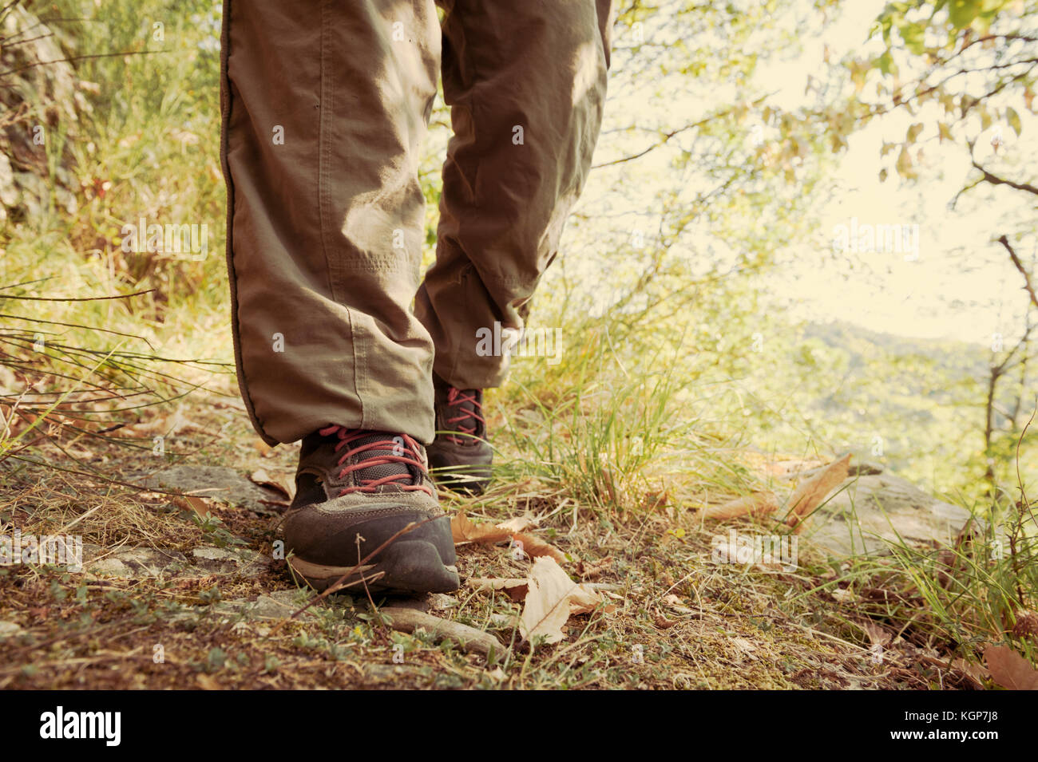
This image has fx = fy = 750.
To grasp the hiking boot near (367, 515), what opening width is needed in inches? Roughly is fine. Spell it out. Four inches
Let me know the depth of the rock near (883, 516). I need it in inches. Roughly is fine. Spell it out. Thirty-four inches
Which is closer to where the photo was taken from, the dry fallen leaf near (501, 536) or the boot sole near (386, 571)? The boot sole
